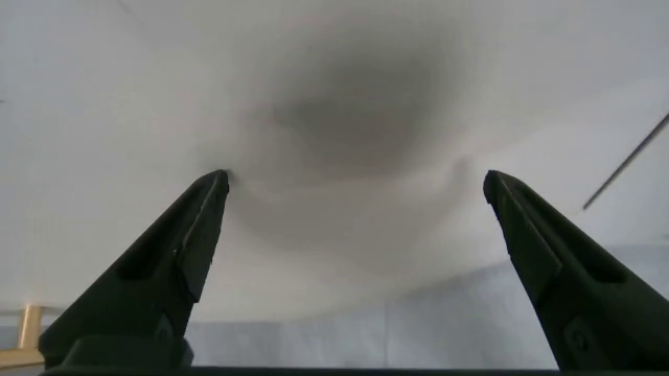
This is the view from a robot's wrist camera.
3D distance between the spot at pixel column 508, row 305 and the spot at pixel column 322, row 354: 376 mm.
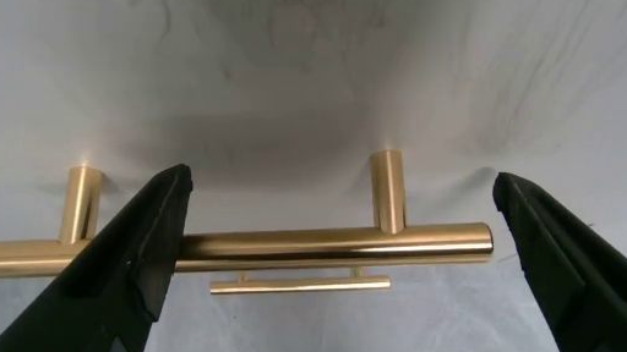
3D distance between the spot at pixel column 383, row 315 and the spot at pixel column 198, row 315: 238 mm.
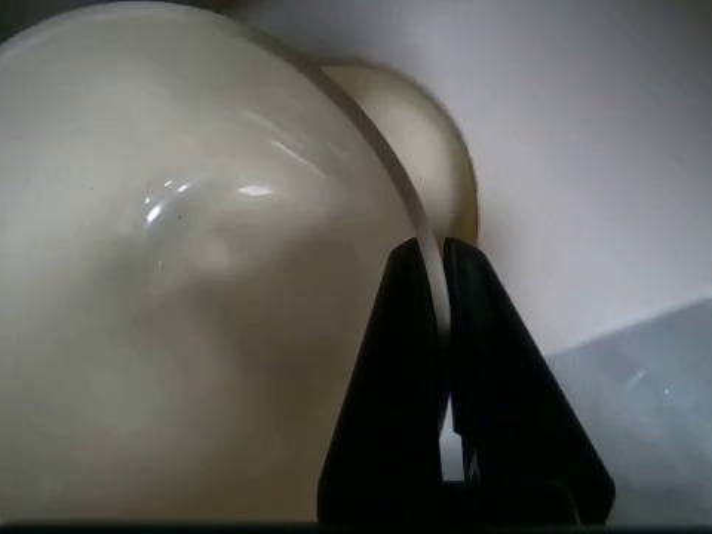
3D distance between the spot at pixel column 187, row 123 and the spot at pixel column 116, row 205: 48 mm.
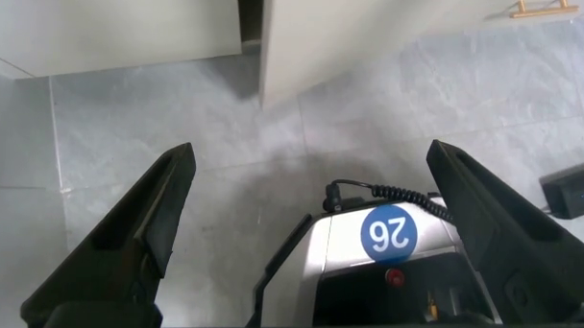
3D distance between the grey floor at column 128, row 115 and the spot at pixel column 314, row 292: 546 mm.
